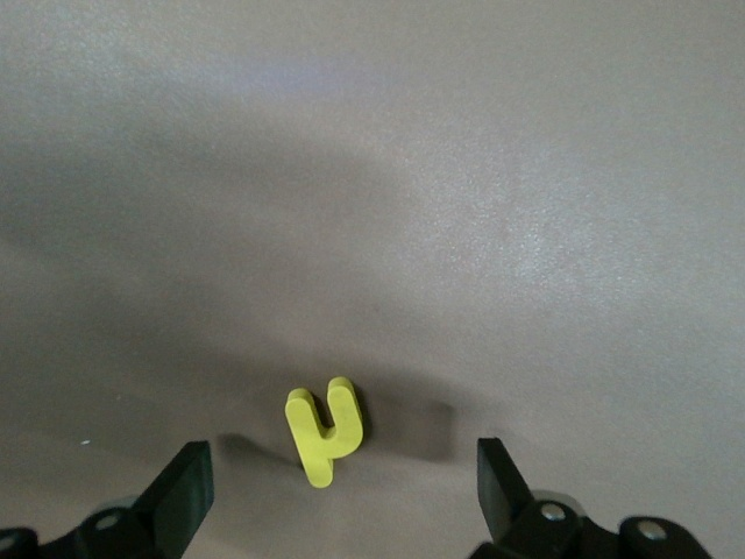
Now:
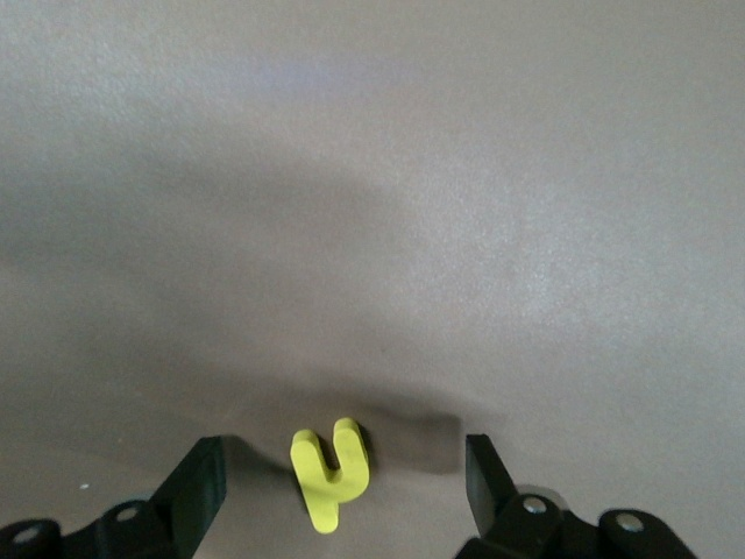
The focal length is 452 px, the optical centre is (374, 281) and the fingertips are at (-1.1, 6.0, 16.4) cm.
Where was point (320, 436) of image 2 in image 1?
[315, 395]
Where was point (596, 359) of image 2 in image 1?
[589, 319]
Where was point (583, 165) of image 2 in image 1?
[579, 123]
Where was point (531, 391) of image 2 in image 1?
[524, 352]
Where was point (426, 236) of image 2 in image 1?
[419, 195]
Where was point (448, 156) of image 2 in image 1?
[442, 113]
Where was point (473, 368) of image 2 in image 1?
[466, 328]
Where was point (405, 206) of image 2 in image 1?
[399, 165]
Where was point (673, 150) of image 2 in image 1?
[671, 107]
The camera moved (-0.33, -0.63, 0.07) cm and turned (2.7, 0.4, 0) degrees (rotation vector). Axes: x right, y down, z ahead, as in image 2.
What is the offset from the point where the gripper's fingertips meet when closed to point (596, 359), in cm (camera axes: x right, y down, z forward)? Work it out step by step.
Match in image 1: (589, 319)
Lens distortion: small
Corrected for the turn = (589, 319) rotated by (-2.7, -0.4, 0) degrees = (586, 340)
Parallax in y = 340 - 359 = -19 px
Pixels from centre = 340 - 281 = 59 px
Depth = (focal length * move down - pixels from centre * move ahead) / parallax = (452 * (-0.63) - 59 * 0.07) / (-19) = (-284.76 - 4.13) / (-19) = -288.89 / (-19) = 15.2 cm
Right of the camera = (x - centre x) * depth / focal length = (596 - 374) * 15.2 / 452 = 7.5 cm
Down from the camera = (y - centre y) * depth / focal length = (359 - 281) * 15.2 / 452 = 2.6 cm
Offset = (right, down, depth) - fingertips = (7.5, 2.6, 15.2) - (-1.1, 6.0, 16.4) = (8.6, -3.4, -1.2) cm
Between the fingers? no
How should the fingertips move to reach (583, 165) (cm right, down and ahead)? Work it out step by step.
Match in image 1: (579, 123)
Lens distortion: small
Corrected for the turn = (579, 123) rotated by (-2.7, -0.4, 0) degrees = (572, 147)
Parallax in y = 147 - 165 = -18 px
Pixels from centre = 147 - 281 = -134 px
Depth = (focal length * move down - pixels from centre * move ahead) / parallax = (452 * (-0.63) - (-134) * 0.07) / (-18) = (-284.76 - (-9.38)) / (-18) = -275.38 / (-18) = 15.3 cm
Right of the camera = (x - centre x) * depth / focal length = (583 - 374) * 15.3 / 452 = 7.1 cm
Down from the camera = (y - centre y) * depth / focal length = (165 - 281) * 15.3 / 452 = -3.9 cm
Offset = (right, down, depth) - fingertips = (7.1, -3.9, 15.3) - (-1.1, 6.0, 16.4) = (8.2, -9.9, -1.1) cm
Between the fingers? no
